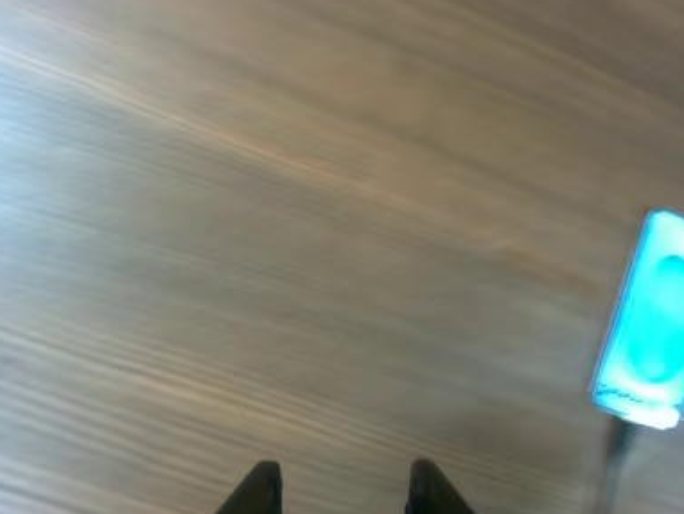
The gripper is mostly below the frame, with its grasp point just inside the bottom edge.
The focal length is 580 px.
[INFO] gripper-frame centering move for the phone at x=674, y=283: right: 23.1 cm and down: 10.8 cm
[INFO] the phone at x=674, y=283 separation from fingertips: 39.5 cm
